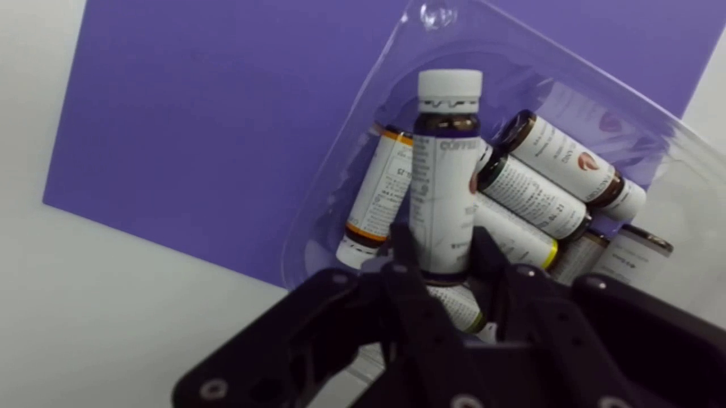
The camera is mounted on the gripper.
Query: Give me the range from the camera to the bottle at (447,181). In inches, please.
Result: Roughly 5.8 in.
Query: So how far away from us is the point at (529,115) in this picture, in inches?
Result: 8.3 in from the camera.
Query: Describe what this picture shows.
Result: A black gripper holds a small dark bottle with a white cap and white label above a clear plastic bin of similar bottles, with a purple sheet on a white surface beneath.
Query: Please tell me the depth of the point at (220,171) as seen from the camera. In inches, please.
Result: The point at (220,171) sits about 9.5 in away.
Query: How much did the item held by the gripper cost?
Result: Can't tell from the photo.
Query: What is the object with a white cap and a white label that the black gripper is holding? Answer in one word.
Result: Bottle
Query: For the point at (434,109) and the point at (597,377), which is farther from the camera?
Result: The point at (434,109).
